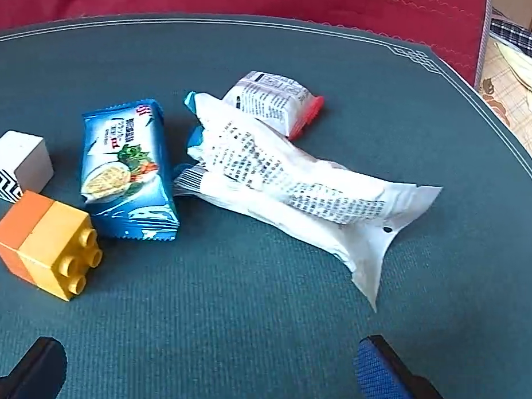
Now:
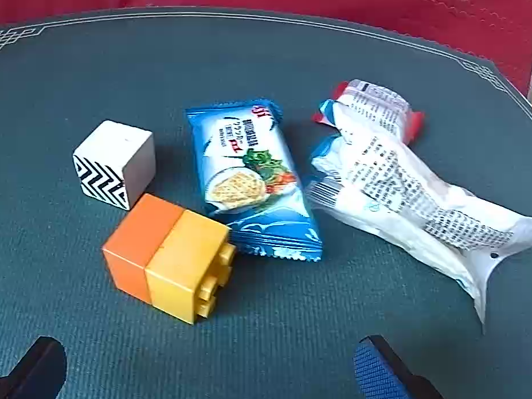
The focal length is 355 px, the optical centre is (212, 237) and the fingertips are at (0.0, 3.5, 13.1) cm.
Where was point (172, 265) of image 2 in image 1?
[37, 247]
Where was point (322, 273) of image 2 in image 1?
[189, 252]
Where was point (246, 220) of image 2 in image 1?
[114, 209]
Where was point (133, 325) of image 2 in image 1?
[23, 303]
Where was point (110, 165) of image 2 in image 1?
[6, 169]
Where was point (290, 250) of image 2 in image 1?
[148, 232]
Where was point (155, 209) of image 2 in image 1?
[32, 202]
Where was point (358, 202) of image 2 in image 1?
[221, 184]
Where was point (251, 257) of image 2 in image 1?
[115, 239]
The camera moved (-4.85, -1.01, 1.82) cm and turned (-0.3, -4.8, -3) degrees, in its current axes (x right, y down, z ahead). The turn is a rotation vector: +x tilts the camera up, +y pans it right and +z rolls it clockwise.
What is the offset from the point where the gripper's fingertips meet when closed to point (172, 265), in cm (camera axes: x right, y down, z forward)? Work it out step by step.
Same point in image 1: (37, 247)
Lens distortion: too large to triangulate
Depth by eye ≈ 12.7 cm
Right of the camera = (x − centre x) × depth ÷ focal length = (172 − 212) × 12.7 ÷ 355 = -1.4 cm
Down from the camera = (y − centre y) × depth ÷ focal length = (265 − 237) × 12.7 ÷ 355 = 1.0 cm
From the fingertips = (right, down, depth) − fingertips = (-1.4, 1.0, 12.7) − (0.0, 3.5, 13.1) = (-1.4, -2.5, -0.4) cm
Between the fingers? no
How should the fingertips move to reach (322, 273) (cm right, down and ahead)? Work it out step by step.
Same point in image 1: (189, 252)
Lens distortion: small
Without the rotation = (189, 252) rotated by (0.3, 4.8, 3) degrees = (218, 250)
Parallax in x = 218 − 322 = -104 px
Pixels from centre = 218 − 212 = 6 px
Depth = (focal length × move right − pixels from centre × move ahead) ÷ parallax = (355 × (-4.85) − 6 × 1.82) ÷ (-104) = (-1721.75 − 10.92) ÷ (-104) = -1732.67 ÷ (-104) = 16.7 cm
Right of the camera ≈ 5.4 cm
Down from the camera ≈ 1.7 cm
From the fingertips = (right, down, depth) − fingertips = (5.4, 1.7, 16.7) − (0.0, 3.5, 13.1) = (5.4, -1.8, 3.6) cm
Between the fingers? no
